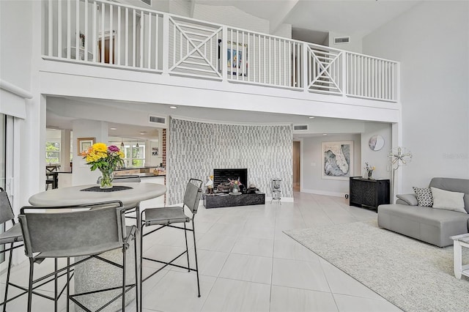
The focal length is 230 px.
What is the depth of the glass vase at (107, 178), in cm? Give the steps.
Endpoints: (106, 169), (106, 188)
True span: about 18.9 cm
Span in the image = 188 - 169 = 19 px
Depth = focal length * true span / span in the image = 230 * 18.9 / 19 = 228.8 cm
